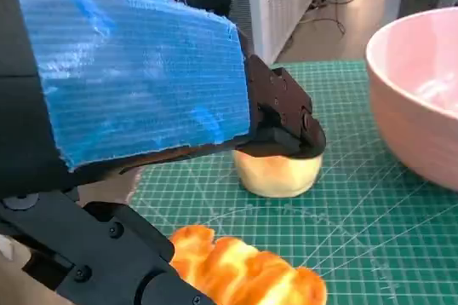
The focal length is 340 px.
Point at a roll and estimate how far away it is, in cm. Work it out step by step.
Position in the image: (277, 170)
Opposite edges: (237, 173), (317, 176)
Size in the image = sqrt((317 - 237)^2 + (176 - 173)^2) = 80 px
Actual size: about 6.7 cm
Distance from the camera = focal length * actual size / size in the image = 340 * 6.7 / 80 = 28.5 cm
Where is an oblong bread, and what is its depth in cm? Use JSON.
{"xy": [251, 291], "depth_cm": 18.2}
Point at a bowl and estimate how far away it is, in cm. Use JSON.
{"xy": [455, 100], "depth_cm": 33.4}
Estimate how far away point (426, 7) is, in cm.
124.9
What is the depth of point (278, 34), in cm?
178.7
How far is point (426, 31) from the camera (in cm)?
30.6
